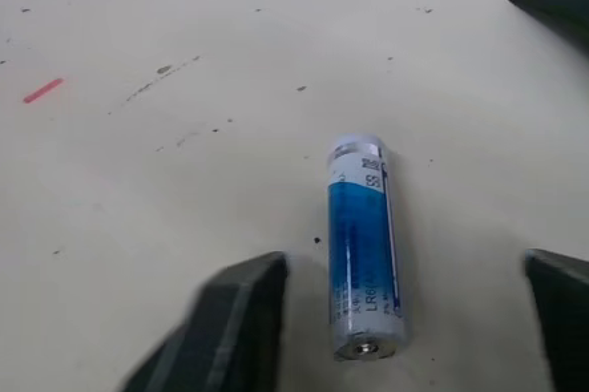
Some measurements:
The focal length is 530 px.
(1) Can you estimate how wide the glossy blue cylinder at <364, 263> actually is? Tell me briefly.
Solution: Side to side, the width of the glossy blue cylinder at <364, 263> is about 1.3 centimetres.
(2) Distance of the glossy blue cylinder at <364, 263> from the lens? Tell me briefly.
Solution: Along the camera's viewing axis, the glossy blue cylinder at <364, 263> is 9.9 centimetres out.
